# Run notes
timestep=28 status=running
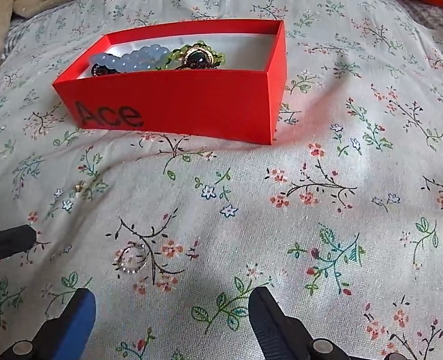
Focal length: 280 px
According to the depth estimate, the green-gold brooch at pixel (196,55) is 18.2 centimeters from the camera.
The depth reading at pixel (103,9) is 44.7 centimeters.
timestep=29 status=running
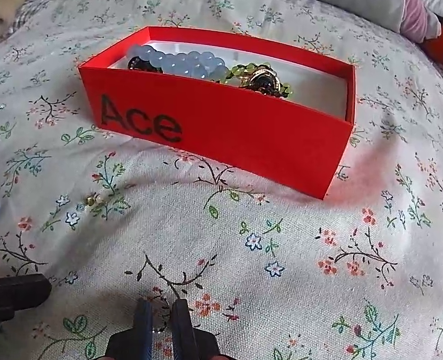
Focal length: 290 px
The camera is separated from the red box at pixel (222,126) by 16.6 centimeters.
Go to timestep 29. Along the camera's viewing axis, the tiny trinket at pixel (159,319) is 11.4 centimeters out.
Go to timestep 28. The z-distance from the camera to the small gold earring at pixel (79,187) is 18.8 centimeters.
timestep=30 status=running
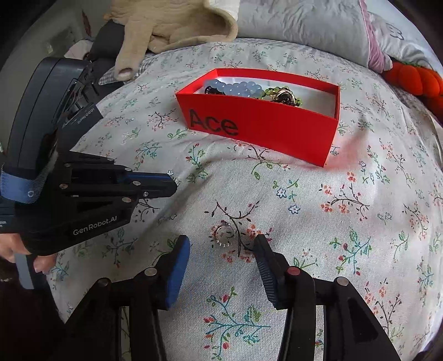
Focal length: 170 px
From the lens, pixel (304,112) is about 11.3 centimeters away.
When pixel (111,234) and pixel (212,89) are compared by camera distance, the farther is pixel (212,89).
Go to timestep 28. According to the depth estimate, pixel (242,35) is 21.1 centimeters from the camera.
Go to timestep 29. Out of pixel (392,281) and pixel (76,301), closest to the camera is pixel (76,301).
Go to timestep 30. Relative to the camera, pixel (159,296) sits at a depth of 6.3 centimeters.
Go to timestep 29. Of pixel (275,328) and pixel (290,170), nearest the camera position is pixel (275,328).
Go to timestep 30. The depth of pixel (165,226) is 14.0 centimeters.
